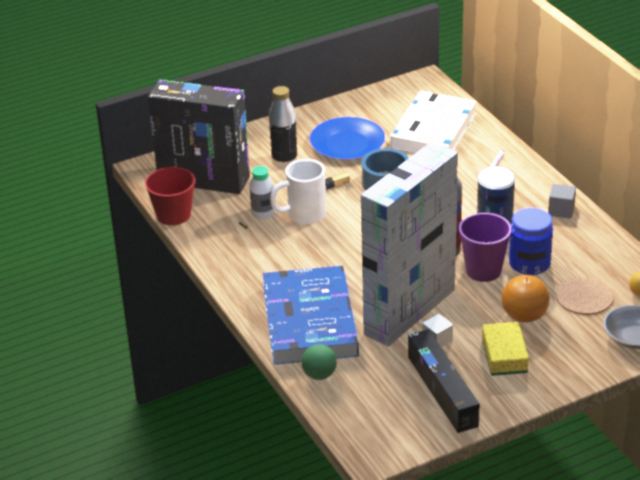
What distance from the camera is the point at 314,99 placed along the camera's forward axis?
10.838 ft

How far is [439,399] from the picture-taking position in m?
2.57

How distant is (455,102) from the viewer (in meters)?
3.23

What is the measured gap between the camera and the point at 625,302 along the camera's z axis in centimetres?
276.6

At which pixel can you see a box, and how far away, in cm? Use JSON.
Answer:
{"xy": [443, 381], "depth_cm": 254.8}

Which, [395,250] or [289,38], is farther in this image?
[289,38]

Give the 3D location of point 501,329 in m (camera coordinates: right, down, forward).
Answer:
(0.299, 0.147, 2.671)

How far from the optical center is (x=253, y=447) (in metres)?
3.41

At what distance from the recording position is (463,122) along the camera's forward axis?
3183mm

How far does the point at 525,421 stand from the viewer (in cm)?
254.3

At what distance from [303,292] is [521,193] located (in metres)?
0.51

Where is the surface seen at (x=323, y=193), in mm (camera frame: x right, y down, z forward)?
(6, -85, 2957)

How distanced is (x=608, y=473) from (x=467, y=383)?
82.3 centimetres

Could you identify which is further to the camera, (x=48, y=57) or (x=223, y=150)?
(x=48, y=57)

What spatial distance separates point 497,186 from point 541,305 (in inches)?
10.12

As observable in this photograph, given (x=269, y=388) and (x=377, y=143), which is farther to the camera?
(x=269, y=388)

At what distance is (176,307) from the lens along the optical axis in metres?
3.43

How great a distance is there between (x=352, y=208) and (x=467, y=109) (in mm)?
366
